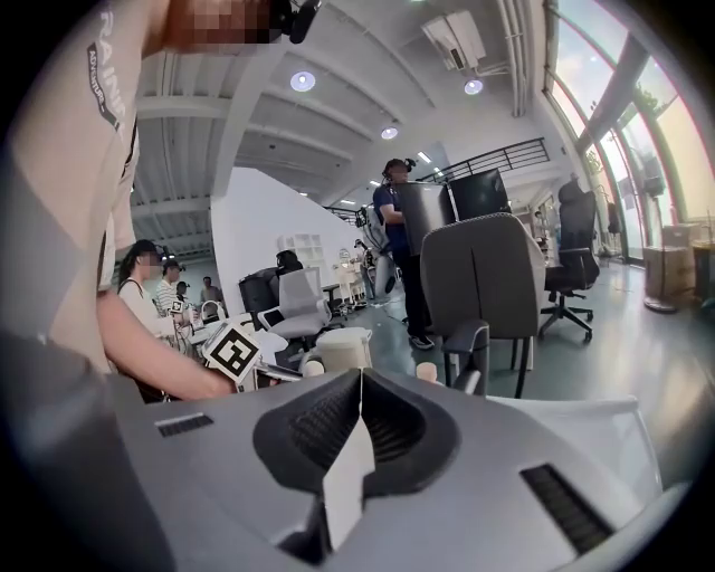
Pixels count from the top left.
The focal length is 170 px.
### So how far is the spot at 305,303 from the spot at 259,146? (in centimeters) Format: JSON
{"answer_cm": 591}

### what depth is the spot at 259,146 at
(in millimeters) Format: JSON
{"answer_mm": 4001}

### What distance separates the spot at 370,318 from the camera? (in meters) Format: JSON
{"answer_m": 2.57}

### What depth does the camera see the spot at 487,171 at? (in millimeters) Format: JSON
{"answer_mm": 800}

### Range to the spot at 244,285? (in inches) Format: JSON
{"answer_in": 79}

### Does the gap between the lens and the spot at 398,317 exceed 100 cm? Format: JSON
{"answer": true}

